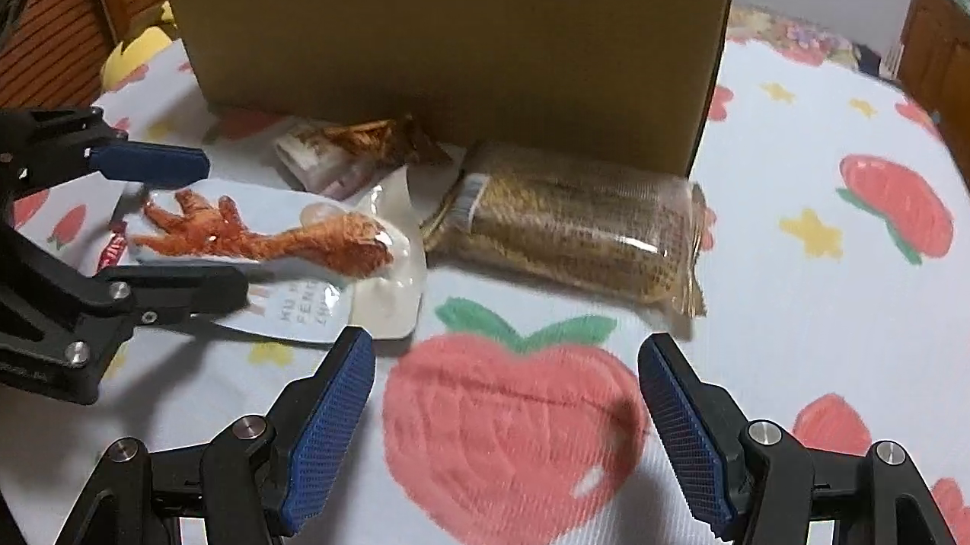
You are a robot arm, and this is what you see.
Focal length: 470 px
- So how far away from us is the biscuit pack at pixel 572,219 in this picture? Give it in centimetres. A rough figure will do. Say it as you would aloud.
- sixteen centimetres
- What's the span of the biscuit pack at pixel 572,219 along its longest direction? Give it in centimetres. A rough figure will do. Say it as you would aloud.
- nine centimetres
